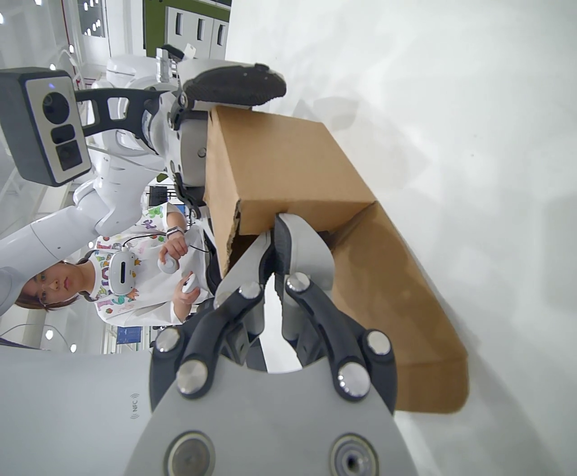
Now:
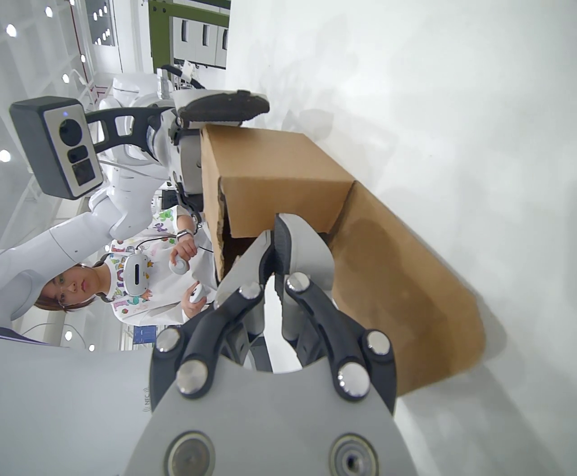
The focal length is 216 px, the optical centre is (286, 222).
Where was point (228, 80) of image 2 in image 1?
hidden
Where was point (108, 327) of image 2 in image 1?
[91, 326]
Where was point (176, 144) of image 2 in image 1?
[177, 129]
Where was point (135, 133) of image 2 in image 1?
[129, 117]
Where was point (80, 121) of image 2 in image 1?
[67, 97]
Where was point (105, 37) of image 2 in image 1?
[95, 27]
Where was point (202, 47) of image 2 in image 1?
[196, 42]
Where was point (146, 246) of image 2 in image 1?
[133, 243]
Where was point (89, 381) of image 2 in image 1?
[72, 386]
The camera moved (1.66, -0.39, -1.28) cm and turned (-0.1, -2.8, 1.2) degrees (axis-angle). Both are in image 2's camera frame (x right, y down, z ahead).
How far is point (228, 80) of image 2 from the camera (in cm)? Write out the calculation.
Same point in image 1: hidden, so can't triangulate
Depth ≈ 41.4 cm
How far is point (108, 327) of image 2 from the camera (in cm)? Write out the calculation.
Same point in image 1: (91, 326)
Lens distortion: too large to triangulate
Depth ≈ 376.2 cm
